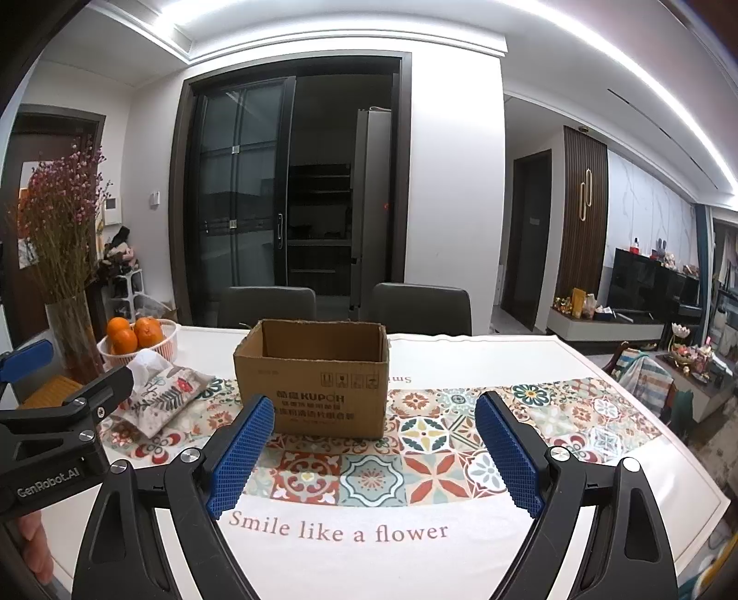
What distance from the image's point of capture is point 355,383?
389 millimetres

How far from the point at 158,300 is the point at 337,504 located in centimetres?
202.6

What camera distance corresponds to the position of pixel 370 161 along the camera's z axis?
1.599 meters

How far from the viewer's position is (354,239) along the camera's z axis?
181.6cm

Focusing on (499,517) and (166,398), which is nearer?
(499,517)

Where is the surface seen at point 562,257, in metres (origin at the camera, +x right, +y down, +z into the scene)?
(1.876, -0.599, 2.334)

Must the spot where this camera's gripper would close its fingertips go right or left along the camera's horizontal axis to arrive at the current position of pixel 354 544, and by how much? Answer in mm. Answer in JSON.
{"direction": "left", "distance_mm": 24}

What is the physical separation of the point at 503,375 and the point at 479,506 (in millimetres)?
394

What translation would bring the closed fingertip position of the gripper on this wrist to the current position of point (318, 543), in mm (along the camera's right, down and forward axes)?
(-65, 226, 122)

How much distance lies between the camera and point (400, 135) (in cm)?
134.8

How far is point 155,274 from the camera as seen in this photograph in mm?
1558

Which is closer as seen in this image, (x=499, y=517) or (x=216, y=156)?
(x=499, y=517)

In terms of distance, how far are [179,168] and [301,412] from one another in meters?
1.891

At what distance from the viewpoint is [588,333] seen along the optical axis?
2152 millimetres

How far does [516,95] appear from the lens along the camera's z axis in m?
1.614

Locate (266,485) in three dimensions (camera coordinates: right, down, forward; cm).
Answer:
(-14.8, 23.2, 32.4)

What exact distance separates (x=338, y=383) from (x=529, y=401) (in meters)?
0.419

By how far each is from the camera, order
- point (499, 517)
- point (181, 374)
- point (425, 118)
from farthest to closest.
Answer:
point (425, 118) → point (181, 374) → point (499, 517)

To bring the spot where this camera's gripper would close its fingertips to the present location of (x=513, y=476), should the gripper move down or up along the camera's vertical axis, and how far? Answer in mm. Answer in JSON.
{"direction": "down", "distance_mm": 18}

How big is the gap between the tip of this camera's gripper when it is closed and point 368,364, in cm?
25.2

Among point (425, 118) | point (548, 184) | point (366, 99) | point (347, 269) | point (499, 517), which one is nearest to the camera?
point (499, 517)

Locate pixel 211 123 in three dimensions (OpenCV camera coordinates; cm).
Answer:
(-108.2, -130.4, 134.3)

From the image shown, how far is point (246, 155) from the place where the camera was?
1.451m

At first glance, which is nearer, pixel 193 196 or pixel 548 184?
pixel 193 196

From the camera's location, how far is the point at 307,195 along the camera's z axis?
3.285 meters

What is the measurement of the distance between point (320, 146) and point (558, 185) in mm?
2789

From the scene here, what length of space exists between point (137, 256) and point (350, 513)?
218.3cm
